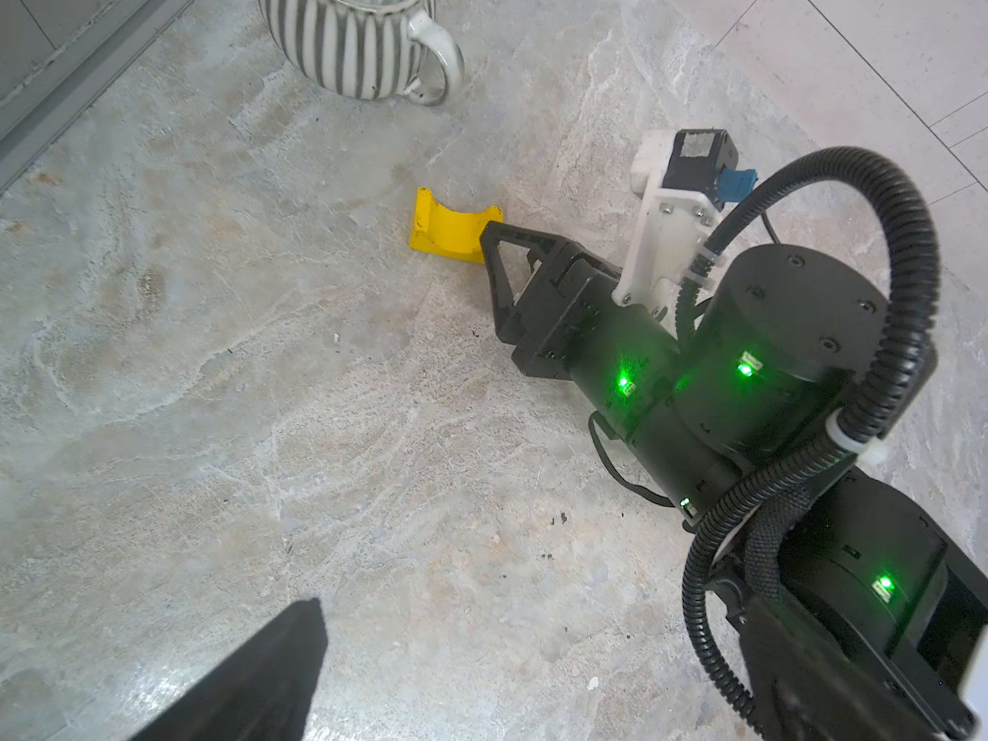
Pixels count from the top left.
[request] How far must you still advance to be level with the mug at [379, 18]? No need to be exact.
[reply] 242 millimetres
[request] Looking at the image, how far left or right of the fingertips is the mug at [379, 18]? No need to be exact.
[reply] Left by 82 millimetres
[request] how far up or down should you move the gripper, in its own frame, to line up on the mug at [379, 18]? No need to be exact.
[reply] Up by 138 millimetres
